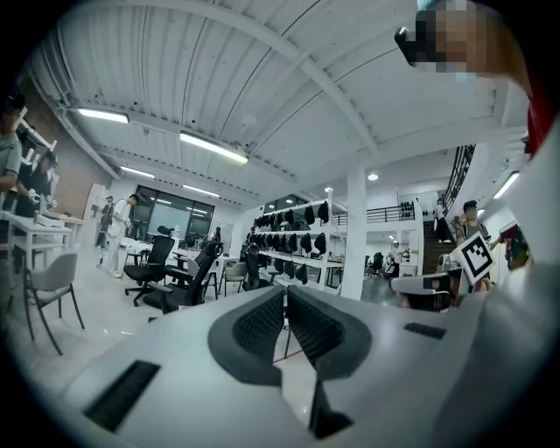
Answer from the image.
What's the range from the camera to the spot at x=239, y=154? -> From where the picture was taken, the spot at x=239, y=154 is about 1.995m away.
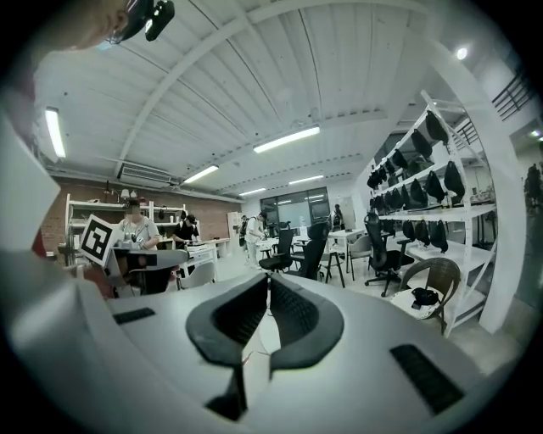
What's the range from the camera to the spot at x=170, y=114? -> From where the picture was taken, the spot at x=170, y=114 is about 1.326m away.
